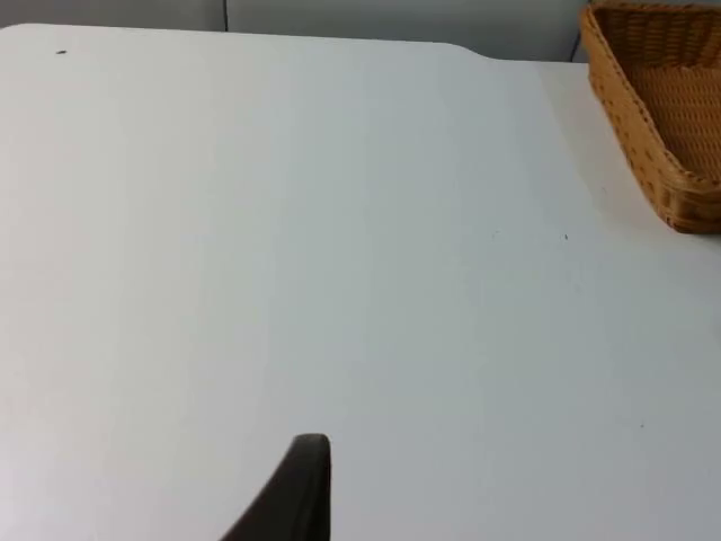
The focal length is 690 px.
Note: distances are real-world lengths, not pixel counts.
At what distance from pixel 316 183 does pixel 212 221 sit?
0.321 ft

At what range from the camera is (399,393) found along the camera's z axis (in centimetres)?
46.4

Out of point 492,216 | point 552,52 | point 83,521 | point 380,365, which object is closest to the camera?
point 83,521

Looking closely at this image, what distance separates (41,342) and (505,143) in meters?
0.433

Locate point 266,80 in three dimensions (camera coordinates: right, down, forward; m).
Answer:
(-0.099, -0.204, 0.700)

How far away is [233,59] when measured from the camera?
0.722 metres

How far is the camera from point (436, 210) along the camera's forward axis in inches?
23.16

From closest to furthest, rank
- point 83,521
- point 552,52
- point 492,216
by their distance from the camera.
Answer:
point 83,521 → point 492,216 → point 552,52

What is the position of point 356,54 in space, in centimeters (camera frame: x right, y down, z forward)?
(-0.9, -24.5, 74.5)

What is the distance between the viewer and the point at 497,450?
44.2cm

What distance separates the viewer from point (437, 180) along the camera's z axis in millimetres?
615

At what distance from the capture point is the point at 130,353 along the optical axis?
471 mm

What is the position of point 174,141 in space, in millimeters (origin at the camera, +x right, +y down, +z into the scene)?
(-172, -127, 625)

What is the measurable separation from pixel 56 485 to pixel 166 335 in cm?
11.9

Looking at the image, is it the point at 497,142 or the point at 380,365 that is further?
the point at 497,142

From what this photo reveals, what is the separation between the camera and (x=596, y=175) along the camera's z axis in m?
0.635

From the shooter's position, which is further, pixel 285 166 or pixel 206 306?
pixel 285 166

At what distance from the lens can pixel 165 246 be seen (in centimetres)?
53.9

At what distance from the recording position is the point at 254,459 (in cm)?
42.6

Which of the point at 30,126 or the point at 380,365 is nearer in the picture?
the point at 380,365

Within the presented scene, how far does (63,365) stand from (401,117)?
38.4 cm

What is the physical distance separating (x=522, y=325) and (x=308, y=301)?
0.522ft

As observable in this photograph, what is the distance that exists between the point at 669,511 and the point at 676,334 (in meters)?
0.144
